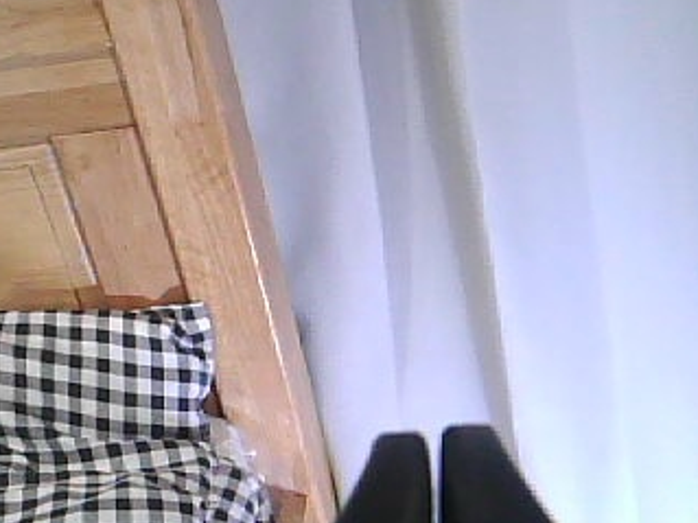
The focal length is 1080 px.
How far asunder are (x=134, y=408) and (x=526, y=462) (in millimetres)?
331

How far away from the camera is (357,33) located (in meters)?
0.875

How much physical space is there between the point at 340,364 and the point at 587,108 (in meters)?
0.309

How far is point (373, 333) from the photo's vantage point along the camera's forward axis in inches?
37.56

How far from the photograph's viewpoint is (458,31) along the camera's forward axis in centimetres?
77.7

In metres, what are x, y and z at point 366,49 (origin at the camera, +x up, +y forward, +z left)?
(0.173, 0.878, -0.014)

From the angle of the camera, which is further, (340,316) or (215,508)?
(340,316)

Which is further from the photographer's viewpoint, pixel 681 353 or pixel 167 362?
pixel 681 353

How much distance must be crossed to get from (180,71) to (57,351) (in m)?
0.239

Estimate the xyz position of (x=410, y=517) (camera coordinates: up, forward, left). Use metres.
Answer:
(-0.023, 0.096, -0.005)

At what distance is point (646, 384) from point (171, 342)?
408mm

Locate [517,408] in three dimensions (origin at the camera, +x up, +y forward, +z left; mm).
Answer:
(-123, 902, -141)

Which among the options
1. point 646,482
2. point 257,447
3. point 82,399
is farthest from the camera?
point 646,482

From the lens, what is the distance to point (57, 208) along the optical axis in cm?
82.3

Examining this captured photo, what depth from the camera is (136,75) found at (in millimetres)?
752

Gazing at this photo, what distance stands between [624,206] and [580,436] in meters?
0.209

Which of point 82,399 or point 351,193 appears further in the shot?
point 351,193

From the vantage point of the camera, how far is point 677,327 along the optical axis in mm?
910

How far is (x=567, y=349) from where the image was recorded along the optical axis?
0.907 m

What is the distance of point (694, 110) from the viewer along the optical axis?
0.832 m

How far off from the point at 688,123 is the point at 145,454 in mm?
485

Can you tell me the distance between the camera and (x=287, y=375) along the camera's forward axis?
883 millimetres

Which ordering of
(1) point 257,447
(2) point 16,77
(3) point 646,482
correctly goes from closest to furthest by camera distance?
(2) point 16,77 → (1) point 257,447 → (3) point 646,482
